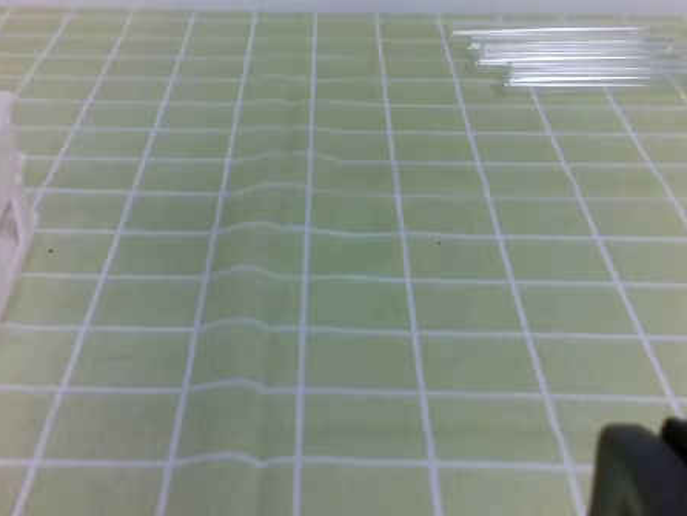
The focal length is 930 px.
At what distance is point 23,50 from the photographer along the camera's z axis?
0.67m

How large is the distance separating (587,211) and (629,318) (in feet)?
0.31

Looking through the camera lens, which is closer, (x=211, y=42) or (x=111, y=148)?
(x=111, y=148)

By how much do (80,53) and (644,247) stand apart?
41.1 cm

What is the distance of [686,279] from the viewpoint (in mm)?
435

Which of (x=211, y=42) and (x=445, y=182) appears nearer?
(x=445, y=182)

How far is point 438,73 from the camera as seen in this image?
64.5cm

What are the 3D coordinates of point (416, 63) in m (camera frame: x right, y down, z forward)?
(0.051, -0.135, 0.662)

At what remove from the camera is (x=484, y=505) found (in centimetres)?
31.3

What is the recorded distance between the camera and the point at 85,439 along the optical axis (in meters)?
0.33

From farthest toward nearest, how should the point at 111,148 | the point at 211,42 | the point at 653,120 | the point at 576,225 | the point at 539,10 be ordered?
1. the point at 539,10
2. the point at 211,42
3. the point at 653,120
4. the point at 111,148
5. the point at 576,225

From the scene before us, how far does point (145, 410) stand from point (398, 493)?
3.96 inches

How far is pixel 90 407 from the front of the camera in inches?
13.69

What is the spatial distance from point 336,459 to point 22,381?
0.13 m

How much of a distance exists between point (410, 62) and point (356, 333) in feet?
1.05

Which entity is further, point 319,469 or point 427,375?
point 427,375

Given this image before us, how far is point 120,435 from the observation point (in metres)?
0.34

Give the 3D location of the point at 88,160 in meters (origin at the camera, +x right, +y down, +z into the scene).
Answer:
(-0.143, -0.054, 0.523)

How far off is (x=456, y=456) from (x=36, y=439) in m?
0.15

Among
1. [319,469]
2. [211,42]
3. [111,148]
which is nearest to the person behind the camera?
[319,469]

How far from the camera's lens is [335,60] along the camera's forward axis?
662 mm

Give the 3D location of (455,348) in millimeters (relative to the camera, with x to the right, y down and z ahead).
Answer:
(46, 37, 386)

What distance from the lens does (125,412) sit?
34.7 centimetres
